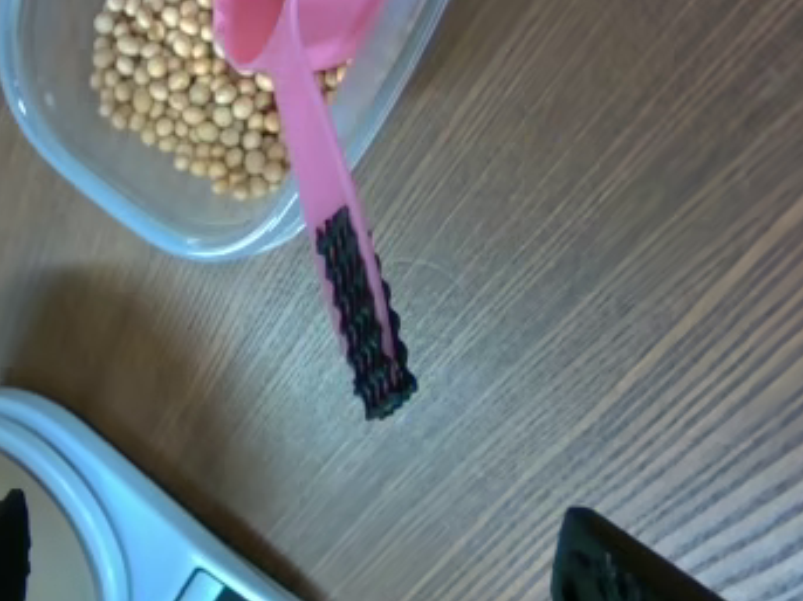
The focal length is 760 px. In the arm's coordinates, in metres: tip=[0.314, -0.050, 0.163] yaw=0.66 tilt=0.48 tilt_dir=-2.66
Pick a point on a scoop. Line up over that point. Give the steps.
Scoop: at (291, 29)
Spot straight below the gripper: (421, 373)
Error right in the picture ~ -0.046 m
Error up in the picture ~ 0.058 m
Picture right, in the arm's axes = (cos(yaw), sin(yaw)) = (cos(0.66), sin(0.66)) = (0.790, 0.613)
Picture up, in the arm's axes = (-sin(yaw), cos(yaw)) = (-0.613, 0.790)
Move = error right * picture right + error up * picture up = -0.046 * (0.790, 0.613) + 0.058 * (-0.613, 0.790) = (-0.072, 0.018) m
New position = tip + move = (0.314, -0.050) + (-0.072, 0.018) = (0.242, -0.032) m
Length of the move = sqrt((-0.072)**2 + 0.018**2) = 0.074 m
Already lined up (within 0.02 m)? 0.074 >= 0.02, so no
